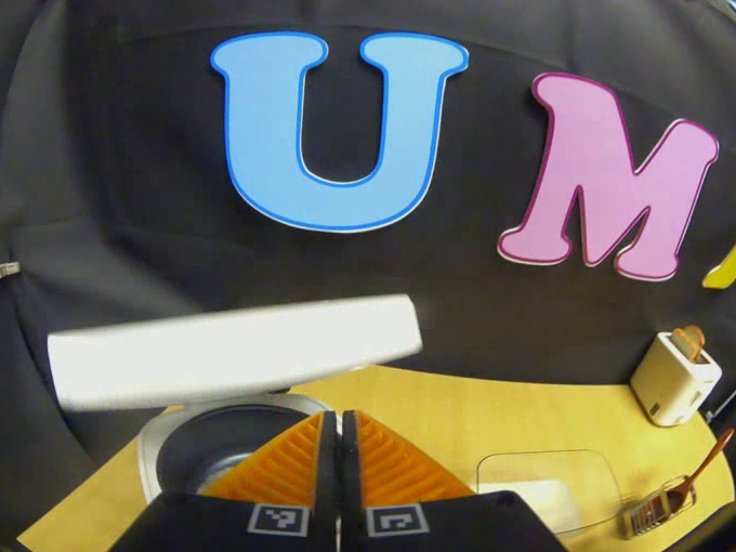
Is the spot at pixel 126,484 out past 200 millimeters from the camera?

yes

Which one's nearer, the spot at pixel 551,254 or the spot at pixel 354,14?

It's the spot at pixel 354,14.

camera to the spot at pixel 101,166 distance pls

459 millimeters, roughly.

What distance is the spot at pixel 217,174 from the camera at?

Somewhere near 456 millimeters.

